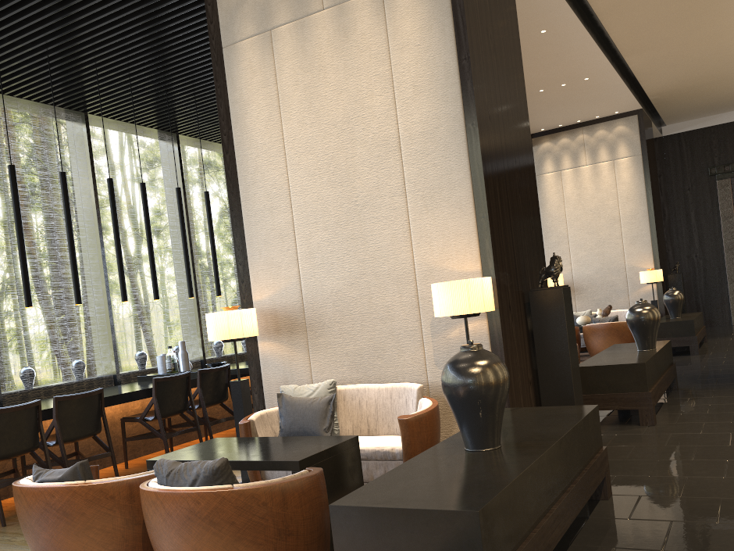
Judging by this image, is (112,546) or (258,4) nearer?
(112,546)

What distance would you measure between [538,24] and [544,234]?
19.2 feet

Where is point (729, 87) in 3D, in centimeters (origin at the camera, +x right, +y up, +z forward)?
(648, 334, 1252)

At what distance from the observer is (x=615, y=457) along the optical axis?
4642mm

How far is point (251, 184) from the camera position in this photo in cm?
545

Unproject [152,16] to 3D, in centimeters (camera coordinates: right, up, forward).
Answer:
(-185, 222, 614)

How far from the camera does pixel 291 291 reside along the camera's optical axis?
5.28 metres

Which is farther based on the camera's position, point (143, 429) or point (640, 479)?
point (143, 429)

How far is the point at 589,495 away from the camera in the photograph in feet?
11.0

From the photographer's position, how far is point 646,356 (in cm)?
594

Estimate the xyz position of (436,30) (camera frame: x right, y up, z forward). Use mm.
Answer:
(458, 1611, 4678)

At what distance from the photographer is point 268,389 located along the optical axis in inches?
213

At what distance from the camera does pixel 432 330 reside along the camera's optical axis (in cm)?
471

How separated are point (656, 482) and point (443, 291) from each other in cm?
167

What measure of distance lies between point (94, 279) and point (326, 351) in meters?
4.47

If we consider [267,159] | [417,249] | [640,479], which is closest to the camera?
[640,479]

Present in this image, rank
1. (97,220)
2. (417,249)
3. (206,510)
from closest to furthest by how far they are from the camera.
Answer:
(206,510) → (417,249) → (97,220)

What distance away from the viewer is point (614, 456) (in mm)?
4685

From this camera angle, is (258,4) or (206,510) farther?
(258,4)

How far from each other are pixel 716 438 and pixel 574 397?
110cm

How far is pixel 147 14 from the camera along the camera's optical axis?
6169 mm

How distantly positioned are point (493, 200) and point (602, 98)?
25.6 ft

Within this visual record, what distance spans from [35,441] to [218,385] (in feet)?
6.64
